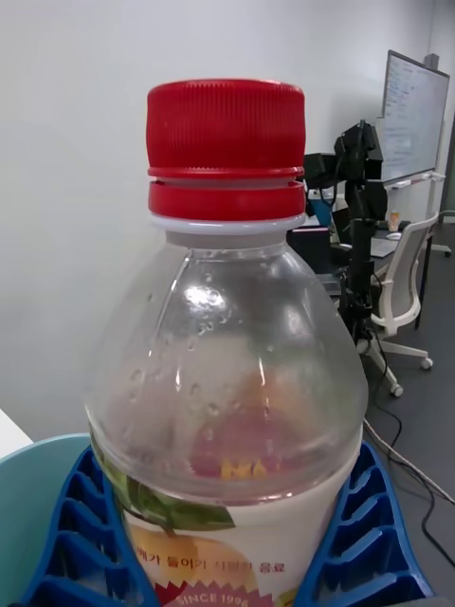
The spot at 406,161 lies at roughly 3.268 m from the camera.
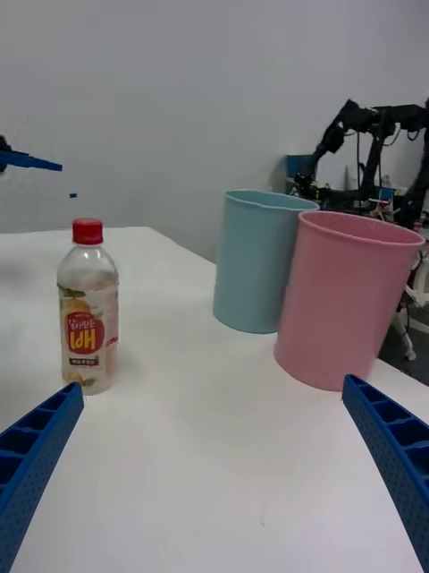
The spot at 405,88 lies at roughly 2.605 m from the camera.
